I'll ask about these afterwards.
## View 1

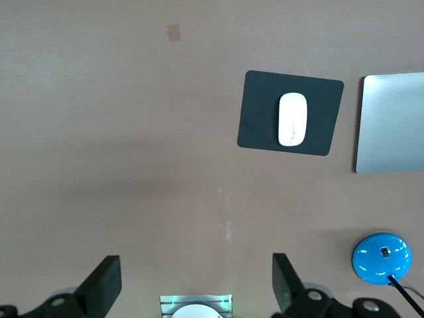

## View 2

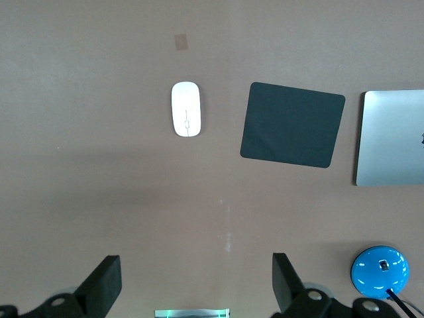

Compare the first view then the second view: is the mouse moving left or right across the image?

left

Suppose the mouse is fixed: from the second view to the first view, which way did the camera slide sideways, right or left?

left

